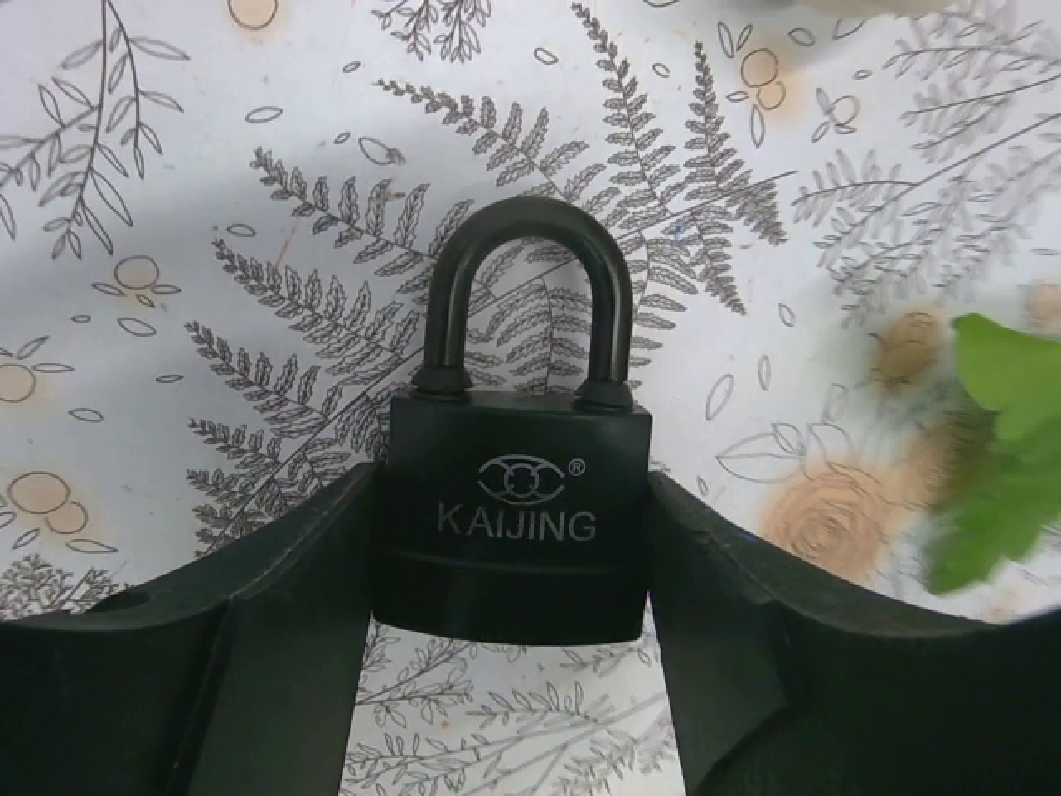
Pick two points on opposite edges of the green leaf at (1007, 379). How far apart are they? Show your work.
Real size ~ 2.4 cm
Opposite edges: (1007, 329), (1007, 440)
Apparent size = 440 - 329 = 111 px
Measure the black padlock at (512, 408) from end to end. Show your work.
Real size ~ 8.7 cm
Opposite edges: (508, 642), (517, 198)
Apparent size = sqrt((517 - 508)**2 + (642 - 198)**2) = 444 px
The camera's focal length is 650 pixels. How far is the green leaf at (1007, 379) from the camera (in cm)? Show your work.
Depth = focal length * real size / apparent size = 650 * 2.4 / 111 = 14.1 cm
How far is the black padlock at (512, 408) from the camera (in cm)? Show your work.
Depth = focal length * real size / apparent size = 650 * 8.7 / 444 = 12.7 cm
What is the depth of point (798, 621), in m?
0.067
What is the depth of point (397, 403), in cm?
12.7
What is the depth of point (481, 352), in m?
0.148
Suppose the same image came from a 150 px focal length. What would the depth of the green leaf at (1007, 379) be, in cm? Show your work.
Depth = focal length * real size / apparent size = 150 * 2.4 / 111 = 3.2 cm
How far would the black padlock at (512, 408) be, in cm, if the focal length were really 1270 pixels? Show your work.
Depth = focal length * real size / apparent size = 1270 * 8.7 / 444 = 24.9 cm
